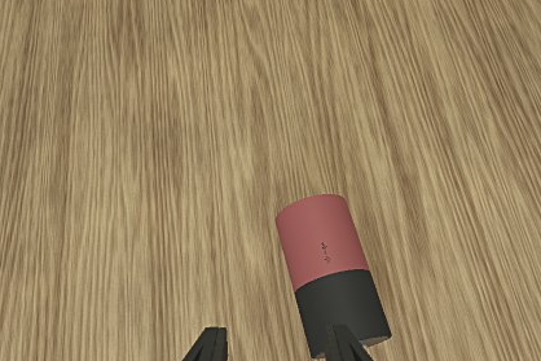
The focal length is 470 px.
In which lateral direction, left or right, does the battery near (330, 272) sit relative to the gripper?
right
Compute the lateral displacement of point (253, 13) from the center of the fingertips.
0.5in left
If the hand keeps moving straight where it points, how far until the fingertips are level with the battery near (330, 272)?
2.2in
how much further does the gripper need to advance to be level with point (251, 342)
2.8in
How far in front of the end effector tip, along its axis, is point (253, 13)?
7.7in
